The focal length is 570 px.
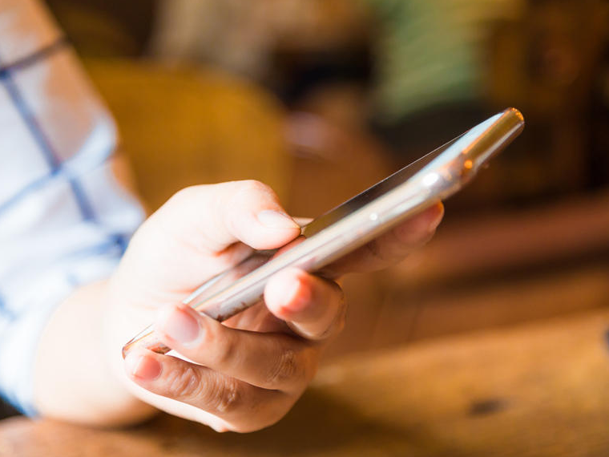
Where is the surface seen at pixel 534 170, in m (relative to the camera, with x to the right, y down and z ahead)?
(0.47, -0.12, 1.19)

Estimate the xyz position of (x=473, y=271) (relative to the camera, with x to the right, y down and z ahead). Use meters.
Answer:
(0.18, 0.05, 0.63)

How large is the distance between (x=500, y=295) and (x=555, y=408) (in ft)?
1.31

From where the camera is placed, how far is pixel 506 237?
0.65m

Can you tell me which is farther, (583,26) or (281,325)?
(583,26)

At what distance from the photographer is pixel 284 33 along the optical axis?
205 centimetres

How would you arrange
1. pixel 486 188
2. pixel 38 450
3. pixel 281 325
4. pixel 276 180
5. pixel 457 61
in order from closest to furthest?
pixel 281 325 < pixel 38 450 < pixel 276 180 < pixel 486 188 < pixel 457 61

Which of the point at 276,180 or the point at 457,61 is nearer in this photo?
the point at 276,180

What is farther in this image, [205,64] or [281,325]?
[205,64]

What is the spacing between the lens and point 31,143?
1.07 feet

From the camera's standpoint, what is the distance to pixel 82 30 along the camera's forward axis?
184 cm

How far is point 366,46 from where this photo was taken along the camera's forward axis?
2.04 m

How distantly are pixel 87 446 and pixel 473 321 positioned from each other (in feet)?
1.75

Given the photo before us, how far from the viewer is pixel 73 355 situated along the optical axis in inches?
10.2

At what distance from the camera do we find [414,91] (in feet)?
4.46

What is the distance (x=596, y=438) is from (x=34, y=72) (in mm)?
354

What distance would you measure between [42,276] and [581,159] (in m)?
1.29

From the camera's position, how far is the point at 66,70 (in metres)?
0.35

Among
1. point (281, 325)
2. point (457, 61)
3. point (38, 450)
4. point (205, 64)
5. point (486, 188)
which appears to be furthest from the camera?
point (205, 64)

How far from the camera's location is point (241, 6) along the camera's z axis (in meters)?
2.18

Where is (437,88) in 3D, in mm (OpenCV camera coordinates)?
(299, -317, 1304)

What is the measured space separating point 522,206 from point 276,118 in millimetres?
588

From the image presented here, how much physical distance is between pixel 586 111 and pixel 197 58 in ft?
4.43
